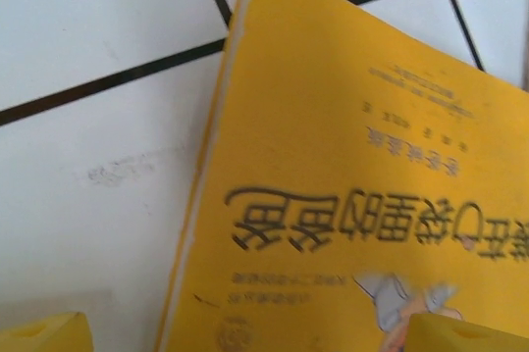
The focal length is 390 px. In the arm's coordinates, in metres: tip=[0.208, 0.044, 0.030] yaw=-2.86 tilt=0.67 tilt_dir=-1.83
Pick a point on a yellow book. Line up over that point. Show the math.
Yellow book: pixel (373, 198)
Where the gripper would land: (238, 325)
Error right in the picture ≈ 0.044 m
Error up in the picture ≈ 0.034 m
Picture right, in the arm's axes = (cos(yaw), sin(yaw)) = (cos(-2.86), sin(-2.86)) = (-0.961, -0.278)
Picture up, in the arm's axes = (-sin(yaw), cos(yaw)) = (0.278, -0.961)
Move = error right · picture right + error up · picture up = 0.044 · (-0.961, -0.278) + 0.034 · (0.278, -0.961) = (-0.033, -0.045) m
Goal = tip + move = (0.208, 0.044) + (-0.033, -0.045) = (0.175, -0.001) m
Distance to move = √((-0.033)² + (-0.045)²) = 0.056 m
Lined up before moving (within 0.02 m)? 0.056 ≥ 0.02, so no
